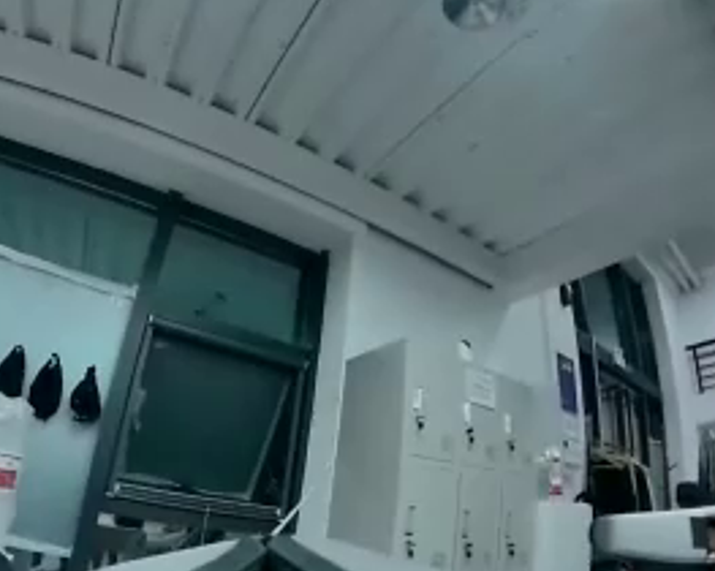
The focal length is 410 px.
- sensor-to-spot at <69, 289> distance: 1.62 meters
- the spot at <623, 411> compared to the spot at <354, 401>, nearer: the spot at <354, 401>
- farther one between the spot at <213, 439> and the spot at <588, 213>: the spot at <588, 213>
